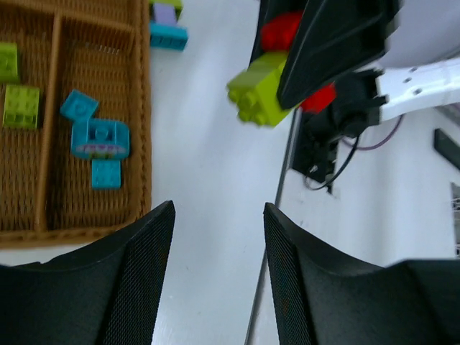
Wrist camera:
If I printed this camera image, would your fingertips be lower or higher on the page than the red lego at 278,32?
Lower.
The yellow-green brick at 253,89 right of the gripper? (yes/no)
Yes.
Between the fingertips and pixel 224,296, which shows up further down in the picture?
Pixel 224,296.
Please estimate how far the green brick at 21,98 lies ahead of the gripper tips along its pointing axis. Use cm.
18.2 centimeters.
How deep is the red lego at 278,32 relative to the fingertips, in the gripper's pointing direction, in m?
0.100 meters.
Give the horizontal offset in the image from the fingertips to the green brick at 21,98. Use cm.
Left 23.1 centimeters.
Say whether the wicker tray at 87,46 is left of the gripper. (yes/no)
Yes.
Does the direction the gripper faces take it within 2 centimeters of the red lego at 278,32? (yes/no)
No.
